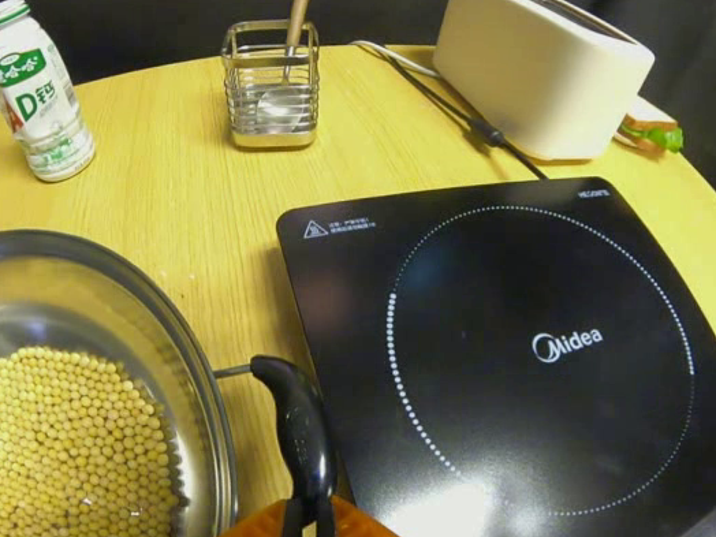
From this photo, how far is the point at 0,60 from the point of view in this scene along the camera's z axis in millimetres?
205

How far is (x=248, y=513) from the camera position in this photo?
0.18 meters

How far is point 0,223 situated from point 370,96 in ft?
1.28

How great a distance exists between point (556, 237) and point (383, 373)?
0.15m

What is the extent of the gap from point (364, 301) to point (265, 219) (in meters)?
0.14

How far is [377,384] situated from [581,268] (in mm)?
145

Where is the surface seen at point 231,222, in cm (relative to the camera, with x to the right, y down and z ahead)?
(-9.1, -4.0, 30.7)

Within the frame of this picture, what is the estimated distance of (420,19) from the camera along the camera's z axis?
1.823ft

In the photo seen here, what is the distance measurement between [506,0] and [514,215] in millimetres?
224

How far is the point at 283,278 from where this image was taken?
276mm

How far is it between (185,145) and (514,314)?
1.046 ft

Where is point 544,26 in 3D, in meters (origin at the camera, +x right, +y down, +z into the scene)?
(0.148, -0.212, 0.266)

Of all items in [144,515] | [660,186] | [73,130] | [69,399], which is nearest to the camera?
[144,515]

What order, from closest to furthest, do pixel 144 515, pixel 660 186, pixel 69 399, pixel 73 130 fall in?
pixel 144 515
pixel 69 399
pixel 73 130
pixel 660 186

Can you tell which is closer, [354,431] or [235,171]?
[354,431]

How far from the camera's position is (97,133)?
37.1cm

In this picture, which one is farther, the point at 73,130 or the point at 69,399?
the point at 73,130

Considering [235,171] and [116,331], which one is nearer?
[116,331]

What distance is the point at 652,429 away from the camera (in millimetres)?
175

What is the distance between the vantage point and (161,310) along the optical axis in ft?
0.59

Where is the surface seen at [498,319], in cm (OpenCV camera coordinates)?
(7.0, 2.7, 20.8)

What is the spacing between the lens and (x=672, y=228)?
350 millimetres

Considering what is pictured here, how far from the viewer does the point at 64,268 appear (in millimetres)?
197
